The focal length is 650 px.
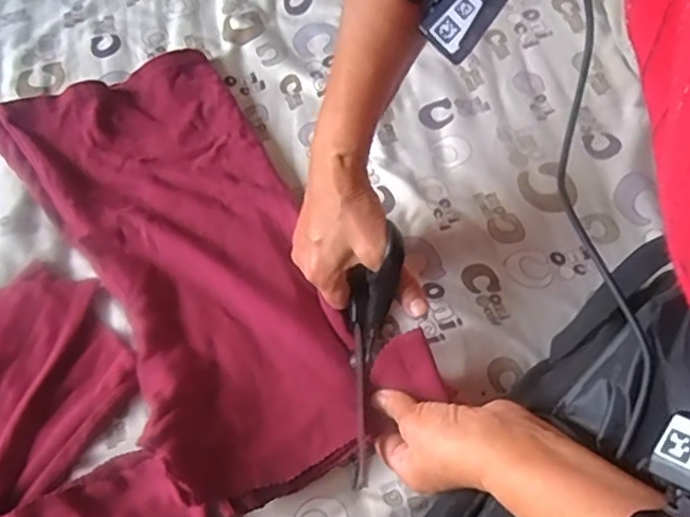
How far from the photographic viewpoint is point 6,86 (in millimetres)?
701

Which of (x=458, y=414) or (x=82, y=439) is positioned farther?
(x=82, y=439)

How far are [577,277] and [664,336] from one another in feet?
0.672

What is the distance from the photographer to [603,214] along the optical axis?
604 millimetres

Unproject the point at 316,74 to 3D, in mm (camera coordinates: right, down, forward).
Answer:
(-30, -195, 699)

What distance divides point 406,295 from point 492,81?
11.78 inches

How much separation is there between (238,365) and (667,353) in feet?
0.998

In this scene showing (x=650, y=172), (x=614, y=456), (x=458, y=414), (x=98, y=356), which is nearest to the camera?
(x=614, y=456)

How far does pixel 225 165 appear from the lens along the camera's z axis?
2.079 feet

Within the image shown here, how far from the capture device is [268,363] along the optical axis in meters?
0.519

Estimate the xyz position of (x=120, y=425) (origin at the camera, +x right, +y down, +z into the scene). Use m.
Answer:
(-0.175, 0.130, 0.497)

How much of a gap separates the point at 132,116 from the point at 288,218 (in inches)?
8.07

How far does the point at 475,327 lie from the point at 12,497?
1.230 ft

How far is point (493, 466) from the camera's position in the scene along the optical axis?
1.237 feet

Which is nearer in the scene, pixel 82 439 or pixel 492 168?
pixel 82 439

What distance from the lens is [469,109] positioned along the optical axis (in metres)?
0.667

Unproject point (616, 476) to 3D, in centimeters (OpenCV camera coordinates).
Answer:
(14.1, 11.4, 34.0)

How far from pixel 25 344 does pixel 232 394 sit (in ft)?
0.601

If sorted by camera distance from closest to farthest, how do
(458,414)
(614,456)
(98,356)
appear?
1. (614,456)
2. (458,414)
3. (98,356)

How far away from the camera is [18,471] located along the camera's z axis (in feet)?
1.517

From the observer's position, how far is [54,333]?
21.07 inches

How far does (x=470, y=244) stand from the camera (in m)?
0.584

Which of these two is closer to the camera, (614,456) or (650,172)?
(614,456)
